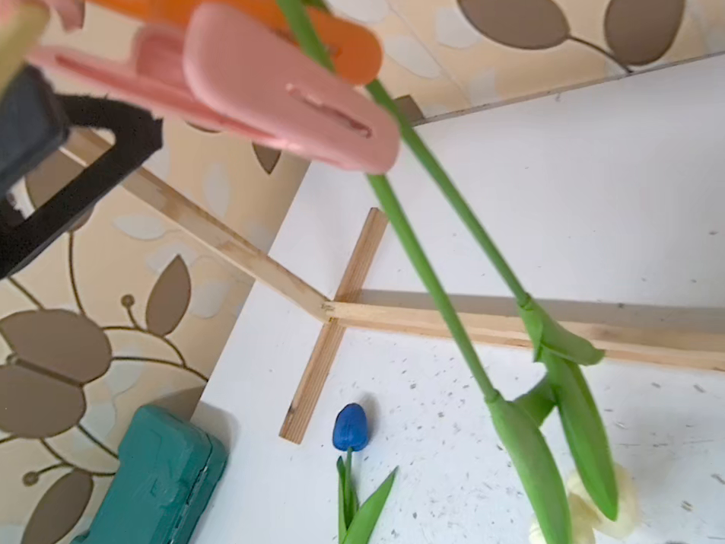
Operator: Which is closest to the camera between point x=425, y=65 and point x=96, y=324?
A) point x=425, y=65 B) point x=96, y=324
Robot: A
Operator: Which is closest to the camera between point x=360, y=294 and point x=174, y=362?
A) point x=360, y=294 B) point x=174, y=362
Robot: A
Operator: Which is closest to the camera between point x=122, y=473 and point x=279, y=440?
A) point x=122, y=473 B) point x=279, y=440
Robot: B
Operator: Need depth of point x=292, y=434 from the camera.
A) 192.9 centimeters B) 83.4 centimeters C) 54.8 centimeters D) 126.8 centimeters
Robot: C
Operator: what is distance between point x=292, y=434 and point x=425, y=65
A) 41.3 centimeters B) 58.8 centimeters
Robot: A
